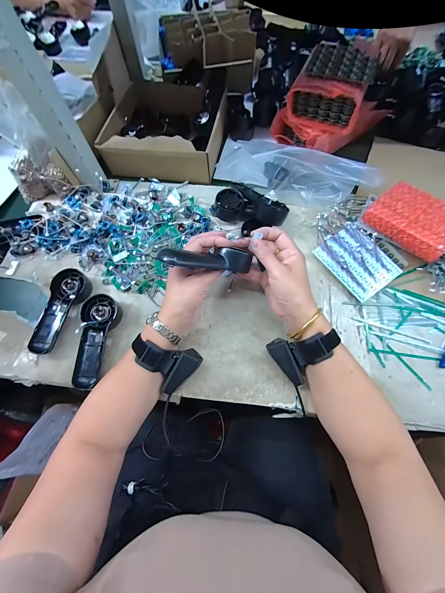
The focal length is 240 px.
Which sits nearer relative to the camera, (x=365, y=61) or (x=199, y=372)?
(x=199, y=372)

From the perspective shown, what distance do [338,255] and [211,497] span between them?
0.456m

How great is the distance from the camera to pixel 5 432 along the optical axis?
0.939 meters

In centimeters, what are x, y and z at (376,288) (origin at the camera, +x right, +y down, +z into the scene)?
(27.4, -1.3, 42.7)

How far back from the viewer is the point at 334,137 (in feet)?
1.765

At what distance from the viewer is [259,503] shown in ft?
1.185

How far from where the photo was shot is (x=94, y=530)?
0.244m

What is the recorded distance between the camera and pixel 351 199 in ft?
1.689

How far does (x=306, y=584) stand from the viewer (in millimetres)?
200

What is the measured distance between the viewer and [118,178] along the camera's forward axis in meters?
0.569

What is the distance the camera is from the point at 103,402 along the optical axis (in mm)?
324

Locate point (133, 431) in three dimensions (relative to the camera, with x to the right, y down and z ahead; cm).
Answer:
(-12.7, 19.3, 34.2)

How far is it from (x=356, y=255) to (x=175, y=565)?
0.485 m

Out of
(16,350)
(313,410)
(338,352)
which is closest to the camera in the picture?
(338,352)

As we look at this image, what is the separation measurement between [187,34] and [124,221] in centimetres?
52.0

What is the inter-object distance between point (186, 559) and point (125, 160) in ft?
2.122

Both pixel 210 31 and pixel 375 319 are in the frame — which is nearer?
pixel 375 319

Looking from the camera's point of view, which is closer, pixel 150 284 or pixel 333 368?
pixel 333 368

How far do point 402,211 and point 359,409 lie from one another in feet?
1.152

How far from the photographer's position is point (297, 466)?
0.420 meters

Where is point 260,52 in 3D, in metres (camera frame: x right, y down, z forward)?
(0.099, -0.639, 0.629)

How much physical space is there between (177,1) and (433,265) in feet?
3.432

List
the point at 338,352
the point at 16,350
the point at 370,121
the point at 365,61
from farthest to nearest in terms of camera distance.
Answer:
the point at 370,121 > the point at 365,61 > the point at 16,350 > the point at 338,352
